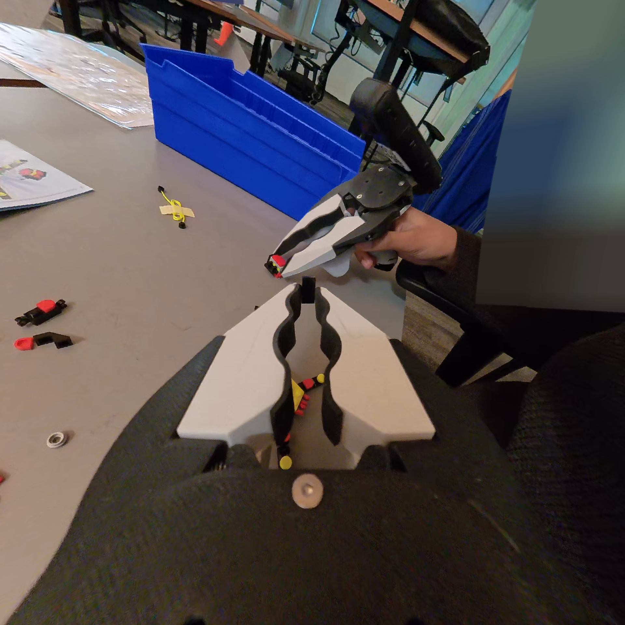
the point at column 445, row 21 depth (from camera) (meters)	1.06
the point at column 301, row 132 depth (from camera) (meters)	0.49
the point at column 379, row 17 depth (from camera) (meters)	1.16
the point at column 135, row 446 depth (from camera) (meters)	0.06
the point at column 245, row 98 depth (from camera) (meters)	0.48
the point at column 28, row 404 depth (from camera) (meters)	0.15
